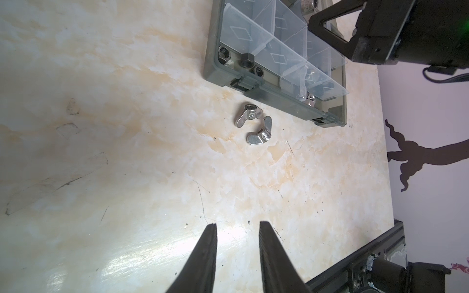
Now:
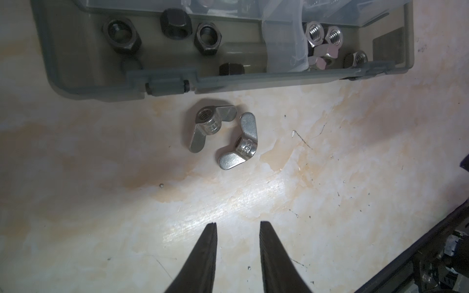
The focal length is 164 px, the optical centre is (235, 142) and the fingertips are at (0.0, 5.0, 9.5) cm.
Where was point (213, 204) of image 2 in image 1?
[238, 164]
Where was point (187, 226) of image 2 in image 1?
[221, 172]
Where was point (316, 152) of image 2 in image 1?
[296, 159]
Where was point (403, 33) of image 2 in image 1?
[342, 108]
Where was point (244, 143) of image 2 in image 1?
[264, 132]
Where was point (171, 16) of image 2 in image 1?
[249, 56]
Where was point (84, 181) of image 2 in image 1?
[178, 117]
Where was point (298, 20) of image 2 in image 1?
[302, 79]
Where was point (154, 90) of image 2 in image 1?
[243, 81]
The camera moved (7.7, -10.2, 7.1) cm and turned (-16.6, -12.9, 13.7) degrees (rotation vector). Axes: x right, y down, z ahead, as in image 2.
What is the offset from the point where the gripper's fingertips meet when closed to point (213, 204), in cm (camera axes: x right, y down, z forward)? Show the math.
Same point in image 1: (238, 164)
Lens distortion: small
With the camera's turn undone = (238, 164) rotated by (16.6, 12.9, -13.7) degrees = (275, 110)
Shift in y = 110 − 204 = -94 px
Pixels from centre = 110 − 142 = -32 px
Depth = (focal length × move down − pixels from centre × move ahead) / shift = (164 × (-10.2) − (-32) × 7.1) / (-94) = (-1672.8 − (-227.2)) / (-94) = -1445.6 / (-94) = 15.4 cm
Right of the camera ≈ -2.1 cm
Down from the camera ≈ 5.5 cm
From the fingertips = (right, down, depth) − fingertips = (-2.1, 5.5, 15.4) − (0.0, 5.0, 9.5) = (-2.1, 0.5, 5.9) cm
Would the fingertips close on that exact spot? no
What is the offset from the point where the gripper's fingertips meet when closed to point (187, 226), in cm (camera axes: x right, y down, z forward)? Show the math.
Same point in image 1: (221, 172)
Lens distortion: small
With the camera's turn undone = (221, 172) rotated by (16.6, 12.9, -13.7) degrees = (260, 122)
Shift in y = 122 − 226 = -104 px
Pixels from centre = 122 − 142 = -20 px
Depth = (focal length × move down − pixels from centre × move ahead) / shift = (164 × (-10.2) − (-20) × 7.1) / (-104) = (-1672.8 − (-142)) / (-104) = -1530.8 / (-104) = 14.7 cm
Right of the camera ≈ -4.3 cm
Down from the camera ≈ 7.1 cm
From the fingertips = (right, down, depth) − fingertips = (-4.3, 7.1, 14.7) − (0.0, 5.0, 9.5) = (-4.3, 2.1, 5.2) cm
Would the fingertips close on that exact spot? no
